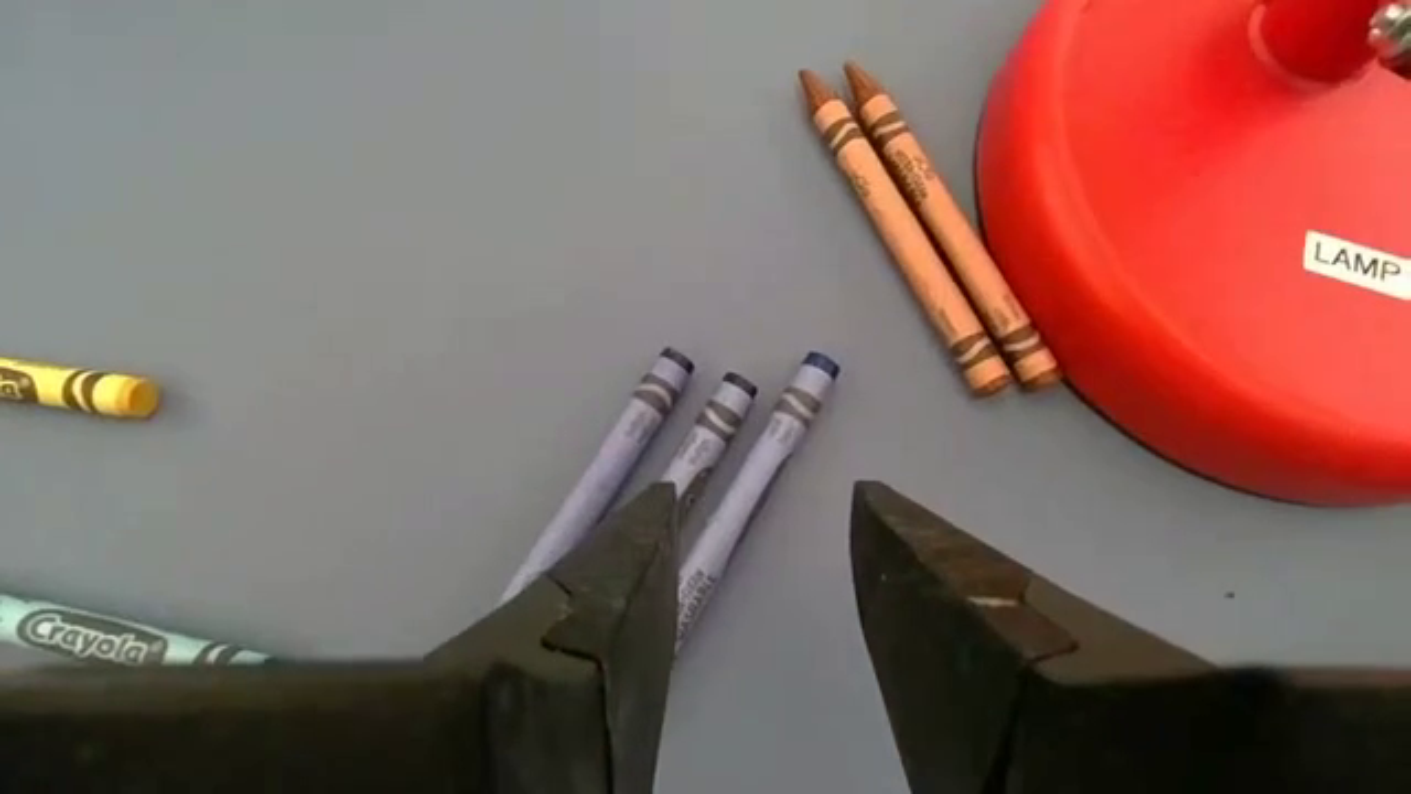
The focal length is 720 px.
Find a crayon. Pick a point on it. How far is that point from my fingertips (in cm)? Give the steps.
Where the fingertips would meet: pixel (775, 521), depth ≈ 10.9 cm
Crayon: pixel (1026, 353), depth ≈ 15.9 cm
Forward = object depth - fingertip depth = 15.9 - 10.9 = 5.0 cm
Right of the fingertips ≈ 6.1 cm
Down from the fingertips ≈ -2.8 cm
Straight-line distance = √(forward² + right² + down²) = √(5.0² + 6.1² + (-2.8)²) = 8.4 cm
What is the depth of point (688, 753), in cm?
14.3
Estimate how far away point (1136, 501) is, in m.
0.16
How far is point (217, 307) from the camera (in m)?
0.17
